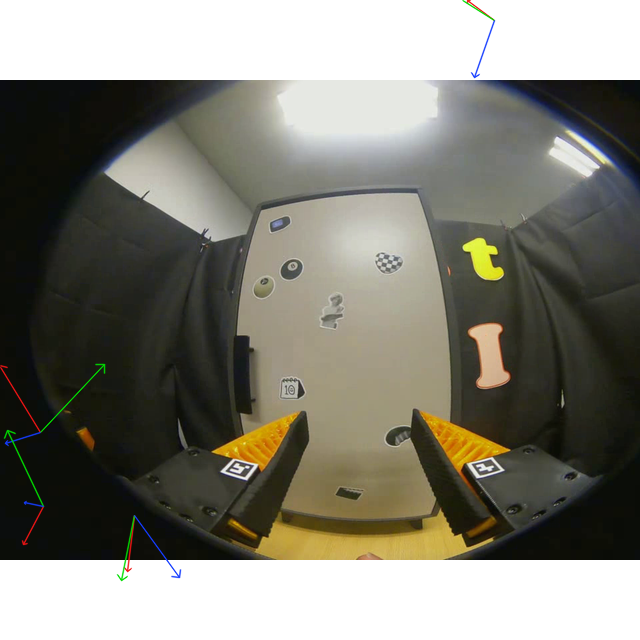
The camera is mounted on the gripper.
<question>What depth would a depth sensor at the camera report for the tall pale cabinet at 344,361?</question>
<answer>31.6 cm</answer>
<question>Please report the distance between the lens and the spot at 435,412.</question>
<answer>25.5 cm</answer>
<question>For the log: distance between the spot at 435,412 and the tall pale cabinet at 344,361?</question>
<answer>16.7 cm</answer>
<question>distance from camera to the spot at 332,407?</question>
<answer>30.6 cm</answer>
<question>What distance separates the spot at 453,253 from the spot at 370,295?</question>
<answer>80.0 cm</answer>
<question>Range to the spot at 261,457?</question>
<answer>8.6 cm</answer>
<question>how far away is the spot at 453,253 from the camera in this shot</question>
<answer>82.4 cm</answer>
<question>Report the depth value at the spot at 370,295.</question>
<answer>32.7 cm</answer>
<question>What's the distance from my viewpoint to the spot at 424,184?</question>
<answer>168.0 cm</answer>
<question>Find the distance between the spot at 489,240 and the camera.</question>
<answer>75.9 cm</answer>
